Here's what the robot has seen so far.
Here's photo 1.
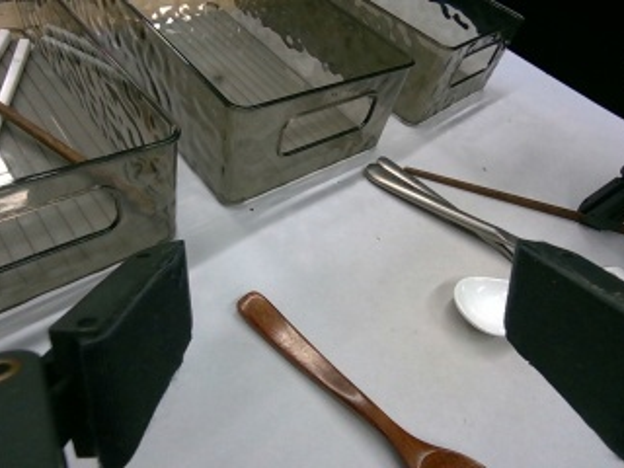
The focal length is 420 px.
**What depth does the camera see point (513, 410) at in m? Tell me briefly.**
Somewhere near 0.229 metres.

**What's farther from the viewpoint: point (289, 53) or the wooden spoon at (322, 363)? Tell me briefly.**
I'd go with point (289, 53).

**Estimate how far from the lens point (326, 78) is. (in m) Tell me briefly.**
Depth: 0.368 metres.

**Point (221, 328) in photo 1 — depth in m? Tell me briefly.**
I'd estimate 0.222 metres.

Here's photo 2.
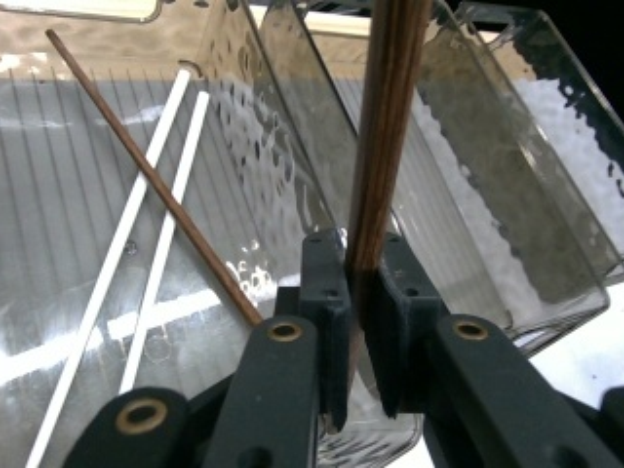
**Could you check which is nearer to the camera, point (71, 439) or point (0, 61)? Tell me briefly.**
Point (71, 439).

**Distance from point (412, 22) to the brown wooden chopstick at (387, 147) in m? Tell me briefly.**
Looks like 0.020 metres.

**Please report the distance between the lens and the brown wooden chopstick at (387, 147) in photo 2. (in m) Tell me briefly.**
About 0.072 metres.

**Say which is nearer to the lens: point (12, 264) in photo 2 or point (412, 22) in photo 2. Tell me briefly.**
Point (412, 22) in photo 2 is the nearer one.

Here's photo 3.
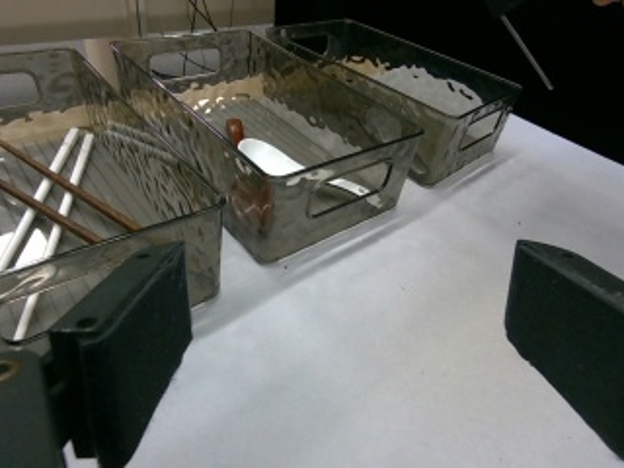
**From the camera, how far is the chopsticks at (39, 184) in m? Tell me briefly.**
0.334 metres, roughly.

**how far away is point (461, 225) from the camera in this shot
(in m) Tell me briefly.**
The camera is 0.379 metres from point (461, 225).

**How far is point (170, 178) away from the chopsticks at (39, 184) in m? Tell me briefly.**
I get 0.131 metres.

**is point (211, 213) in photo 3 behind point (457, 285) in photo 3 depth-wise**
No.

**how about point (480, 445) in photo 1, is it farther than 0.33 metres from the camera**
No.

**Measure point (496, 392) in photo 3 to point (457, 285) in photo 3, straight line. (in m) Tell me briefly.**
It's about 0.087 metres.

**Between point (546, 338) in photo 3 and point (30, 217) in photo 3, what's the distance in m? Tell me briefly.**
approx 0.323 metres

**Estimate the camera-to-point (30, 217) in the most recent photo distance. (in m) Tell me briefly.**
That's 0.294 metres.

